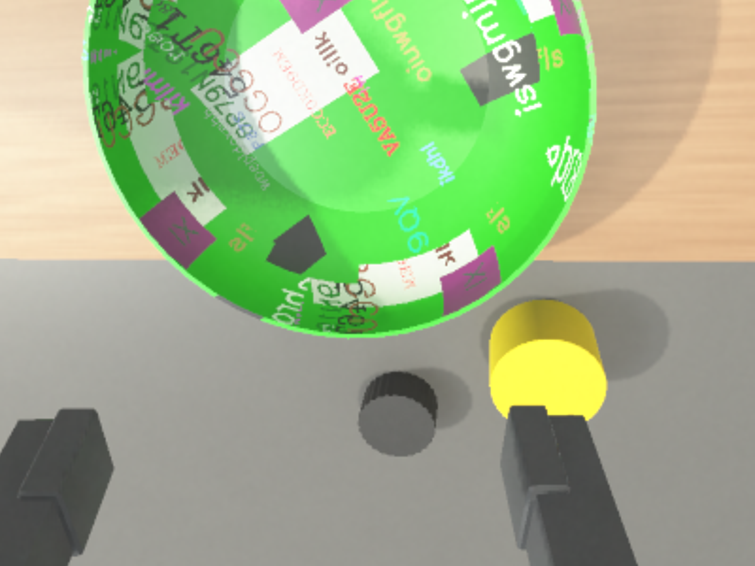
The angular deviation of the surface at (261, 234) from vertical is 45 degrees.
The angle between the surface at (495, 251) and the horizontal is 67 degrees.
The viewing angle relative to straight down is 29 degrees.
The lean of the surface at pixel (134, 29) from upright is 28 degrees.
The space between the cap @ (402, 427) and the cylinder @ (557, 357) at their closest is 3.5 cm.
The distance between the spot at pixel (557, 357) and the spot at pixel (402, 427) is 8.8 cm.
